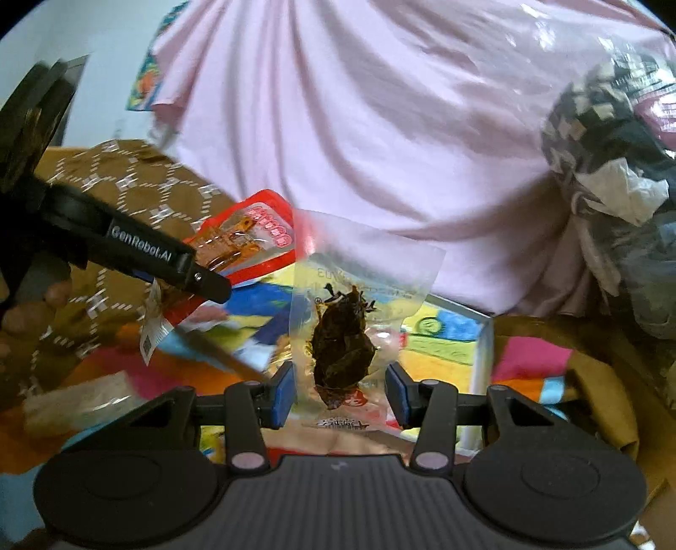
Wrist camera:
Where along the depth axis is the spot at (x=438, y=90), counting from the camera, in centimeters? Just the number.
43.1

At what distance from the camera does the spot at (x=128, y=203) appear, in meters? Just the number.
0.380

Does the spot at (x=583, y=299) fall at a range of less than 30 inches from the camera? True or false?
true

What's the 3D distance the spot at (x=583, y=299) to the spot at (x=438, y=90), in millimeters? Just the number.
426

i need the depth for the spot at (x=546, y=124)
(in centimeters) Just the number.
29.2

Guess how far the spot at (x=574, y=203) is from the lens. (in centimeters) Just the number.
31.1

